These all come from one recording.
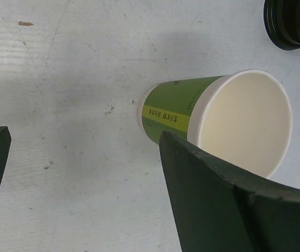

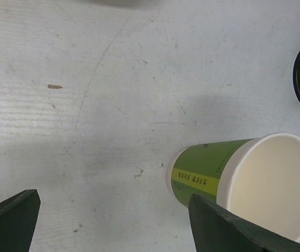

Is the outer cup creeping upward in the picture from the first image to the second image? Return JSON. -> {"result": "no"}
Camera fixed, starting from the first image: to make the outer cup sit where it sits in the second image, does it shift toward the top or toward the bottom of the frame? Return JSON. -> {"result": "toward the bottom"}
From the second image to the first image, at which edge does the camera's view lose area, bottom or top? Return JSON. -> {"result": "top"}
